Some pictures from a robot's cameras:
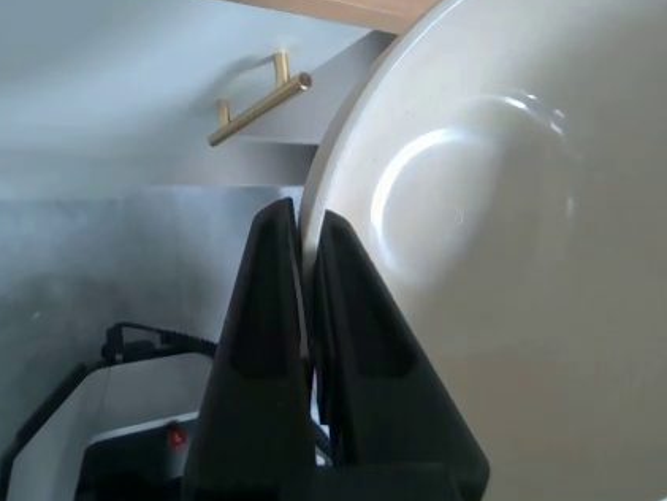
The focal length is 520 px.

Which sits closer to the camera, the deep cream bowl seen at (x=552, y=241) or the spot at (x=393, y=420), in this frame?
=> The spot at (x=393, y=420).
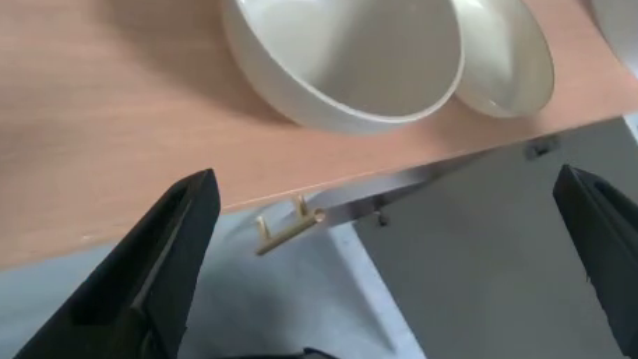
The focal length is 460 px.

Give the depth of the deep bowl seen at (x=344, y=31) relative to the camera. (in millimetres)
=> 309 mm.
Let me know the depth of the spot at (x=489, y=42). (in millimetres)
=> 398 mm.
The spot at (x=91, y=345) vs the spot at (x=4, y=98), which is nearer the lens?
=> The spot at (x=91, y=345).
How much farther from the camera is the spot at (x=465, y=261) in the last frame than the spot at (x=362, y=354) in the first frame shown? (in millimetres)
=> 722 mm.
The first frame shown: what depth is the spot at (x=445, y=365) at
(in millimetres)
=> 167 mm.
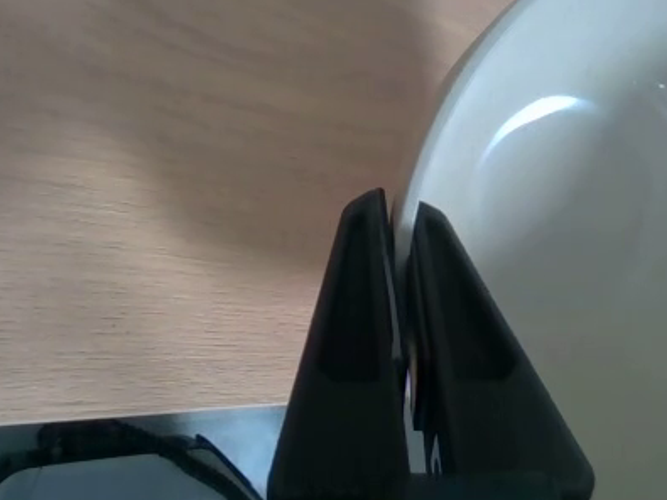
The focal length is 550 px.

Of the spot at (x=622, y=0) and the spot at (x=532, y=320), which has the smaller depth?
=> The spot at (x=622, y=0).
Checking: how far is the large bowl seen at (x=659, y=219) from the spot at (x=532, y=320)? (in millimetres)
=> 50 mm.
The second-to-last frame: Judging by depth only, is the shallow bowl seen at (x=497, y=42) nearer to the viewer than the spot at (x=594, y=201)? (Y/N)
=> N.
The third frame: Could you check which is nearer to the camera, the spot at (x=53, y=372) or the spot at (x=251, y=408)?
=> The spot at (x=53, y=372).
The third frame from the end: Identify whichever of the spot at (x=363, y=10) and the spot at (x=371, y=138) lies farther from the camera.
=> The spot at (x=363, y=10).
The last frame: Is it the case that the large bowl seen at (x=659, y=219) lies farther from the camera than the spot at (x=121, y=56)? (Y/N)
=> Y.
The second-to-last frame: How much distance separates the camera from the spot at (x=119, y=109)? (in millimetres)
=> 224 mm.
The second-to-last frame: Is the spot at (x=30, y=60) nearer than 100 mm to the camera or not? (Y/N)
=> N.
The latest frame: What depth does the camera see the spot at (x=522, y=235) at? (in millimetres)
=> 158 mm.
